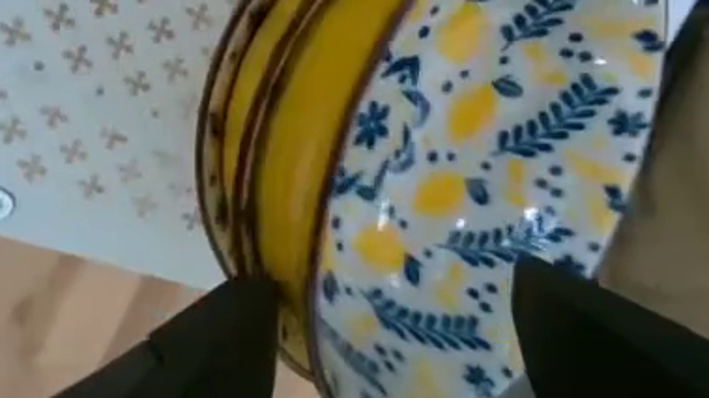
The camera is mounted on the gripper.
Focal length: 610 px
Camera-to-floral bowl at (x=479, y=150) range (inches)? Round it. 7 inches
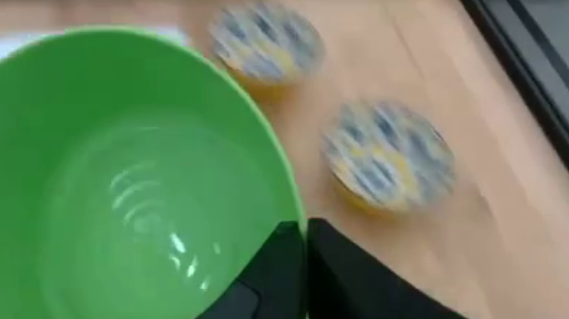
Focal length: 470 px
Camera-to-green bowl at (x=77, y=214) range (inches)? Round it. 6 inches
